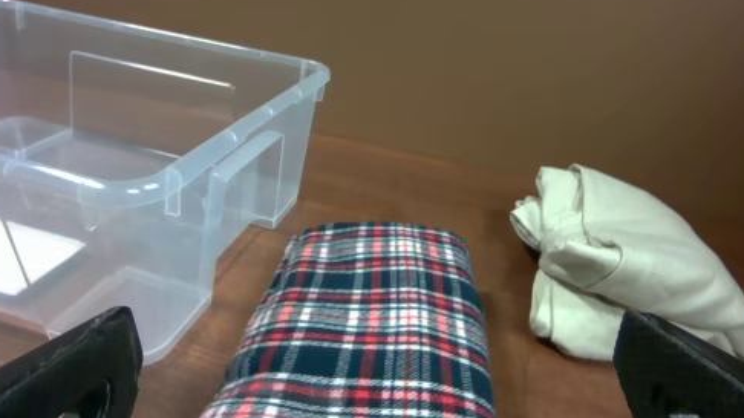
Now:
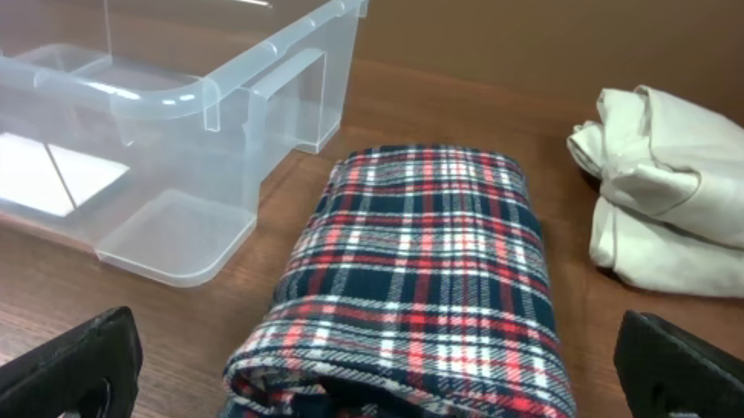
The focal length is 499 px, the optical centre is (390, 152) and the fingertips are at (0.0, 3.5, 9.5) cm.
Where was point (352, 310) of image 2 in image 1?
[301, 386]
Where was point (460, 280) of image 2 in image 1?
[402, 355]
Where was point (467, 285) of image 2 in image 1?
[409, 360]
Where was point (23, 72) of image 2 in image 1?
out of view
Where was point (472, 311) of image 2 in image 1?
[413, 385]
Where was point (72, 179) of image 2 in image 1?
[28, 258]
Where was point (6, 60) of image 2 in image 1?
out of view
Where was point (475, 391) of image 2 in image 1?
out of view
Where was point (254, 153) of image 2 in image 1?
[213, 230]
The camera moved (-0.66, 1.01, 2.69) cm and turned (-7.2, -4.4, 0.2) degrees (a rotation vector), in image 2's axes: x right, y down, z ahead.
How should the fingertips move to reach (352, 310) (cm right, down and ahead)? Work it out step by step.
Same point in image 1: (301, 386)
Lens distortion: small
With the camera's turn undone = (301, 386) rotated by (7.2, 4.4, -0.2) degrees = (344, 312)
Parallax in x = 344 - 352 = -8 px, too small to triangulate
Depth ~ 22.3 cm
Right of the camera = (x - centre x) * depth / focal length = (352 - 390) * 22.3 / 499 = -1.7 cm
Down from the camera = (y - centre y) * depth / focal length = (310 - 152) * 22.3 / 499 = 7.1 cm
Offset = (right, down, depth) - fingertips = (-1.7, 7.1, 22.3) - (0.0, 3.5, 9.5) = (-1.7, 3.6, 12.8) cm
Is that point where the fingertips would close? no
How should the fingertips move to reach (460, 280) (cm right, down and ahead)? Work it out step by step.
Same point in image 1: (402, 355)
Lens distortion: small
With the camera's turn undone = (402, 355) rotated by (7.2, 4.4, -0.2) degrees = (440, 286)
Parallax in x = 440 - 460 = -20 px
Pixels from centre = 440 - 390 = 50 px
Depth = (focal length * move right - pixels from centre * move ahead) / parallax = (499 * (-0.66) - 50 * 2.69) / (-20) = (-329.34 - 134.5) / (-20) = -463.84 / (-20) = 23.2 cm
Right of the camera = (x - centre x) * depth / focal length = (460 - 390) * 23.2 / 499 = 3.3 cm
Down from the camera = (y - centre y) * depth / focal length = (280 - 152) * 23.2 / 499 = 6.0 cm
Offset = (right, down, depth) - fingertips = (3.3, 6.0, 23.2) - (0.0, 3.5, 9.5) = (3.3, 2.5, 13.7) cm
Is that point where the fingertips would close? no
